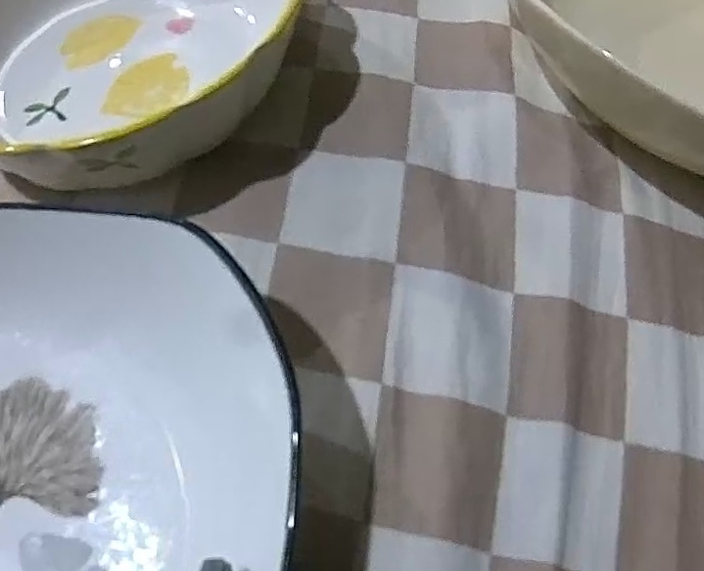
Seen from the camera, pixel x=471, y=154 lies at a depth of 25.4 centimeters.
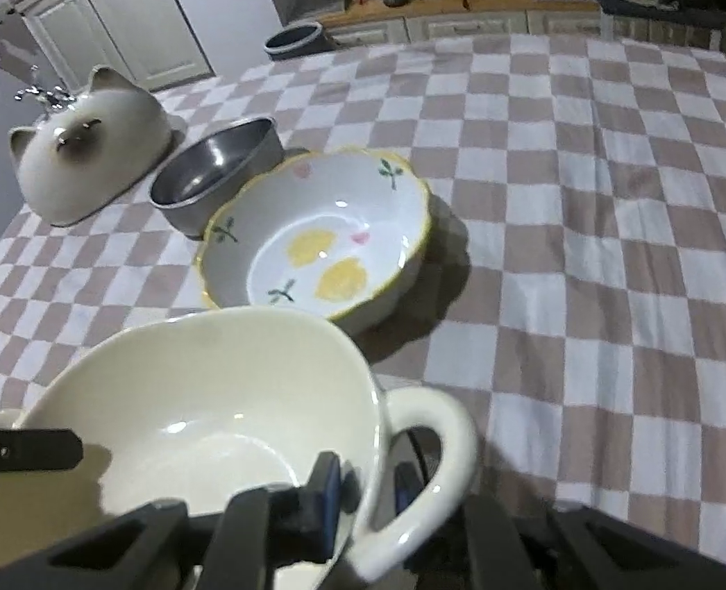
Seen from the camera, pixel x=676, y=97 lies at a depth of 37.9 centimeters.
